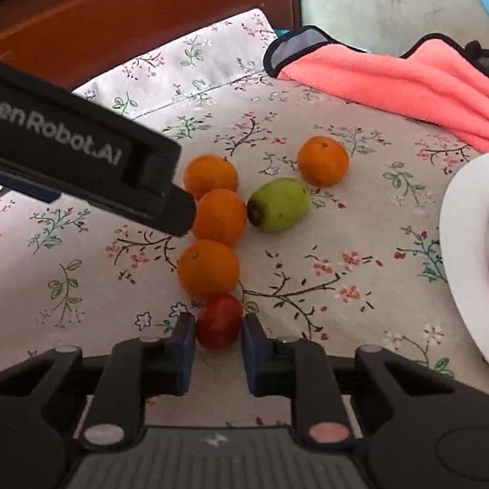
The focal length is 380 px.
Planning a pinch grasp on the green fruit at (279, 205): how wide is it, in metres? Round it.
About 0.04 m

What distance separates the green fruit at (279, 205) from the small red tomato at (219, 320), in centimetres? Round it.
About 8 cm

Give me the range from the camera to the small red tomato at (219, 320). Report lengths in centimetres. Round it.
About 14 cm

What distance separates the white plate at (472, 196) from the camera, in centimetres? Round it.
About 19 cm

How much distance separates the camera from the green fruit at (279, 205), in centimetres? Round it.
About 20 cm

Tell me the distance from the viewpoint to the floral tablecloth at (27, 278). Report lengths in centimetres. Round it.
About 22 cm

